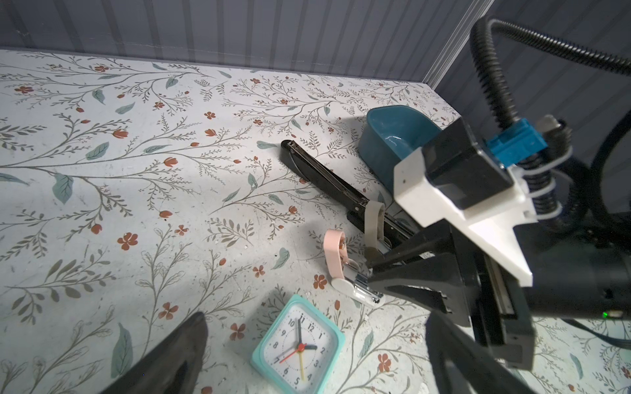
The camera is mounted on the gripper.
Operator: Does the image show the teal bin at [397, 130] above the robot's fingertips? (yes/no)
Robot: Yes.
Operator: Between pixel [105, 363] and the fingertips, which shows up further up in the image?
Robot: The fingertips.
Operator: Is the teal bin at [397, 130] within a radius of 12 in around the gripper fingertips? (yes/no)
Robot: No.
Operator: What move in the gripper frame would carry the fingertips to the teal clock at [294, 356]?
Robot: Left by 0.6 in, then down by 4.2 in, then forward by 1.9 in.
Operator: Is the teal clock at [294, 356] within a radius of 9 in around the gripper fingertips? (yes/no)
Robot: Yes.
